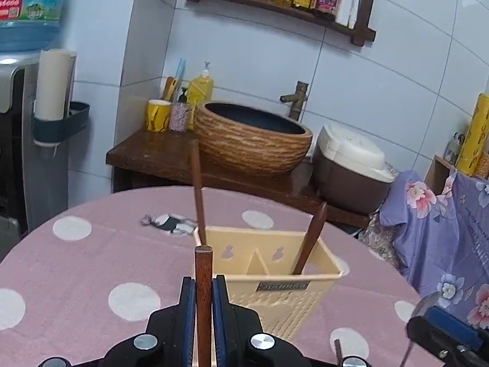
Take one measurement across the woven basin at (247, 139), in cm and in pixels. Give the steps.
Actual size ≈ 33.9 cm
Edges: (194, 124), (305, 155)
Apparent size = √((305 - 194)² + (155 - 124)²) = 115 px
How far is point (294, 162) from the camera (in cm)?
84.0
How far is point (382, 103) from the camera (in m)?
1.022
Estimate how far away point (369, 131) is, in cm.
109.3
